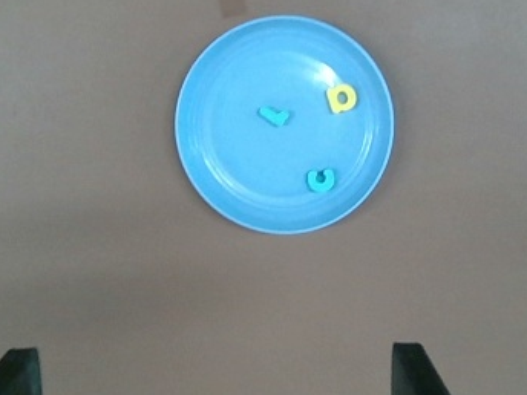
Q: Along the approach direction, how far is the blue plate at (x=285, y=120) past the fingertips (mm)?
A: 394mm.
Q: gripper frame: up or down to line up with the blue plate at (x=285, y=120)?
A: Up.
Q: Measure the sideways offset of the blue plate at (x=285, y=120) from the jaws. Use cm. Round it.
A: Right by 4cm.
